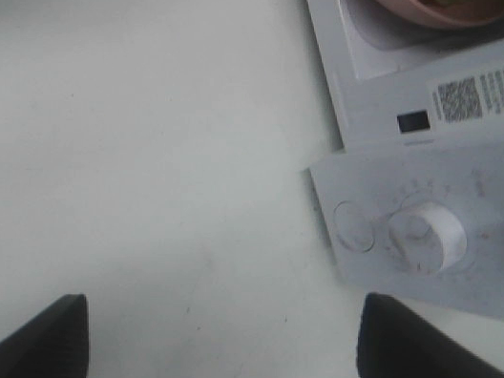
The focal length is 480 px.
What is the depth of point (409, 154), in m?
0.257
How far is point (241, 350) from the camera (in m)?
0.333
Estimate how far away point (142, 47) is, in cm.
30.3
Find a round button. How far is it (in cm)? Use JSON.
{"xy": [354, 228], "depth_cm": 31.7}
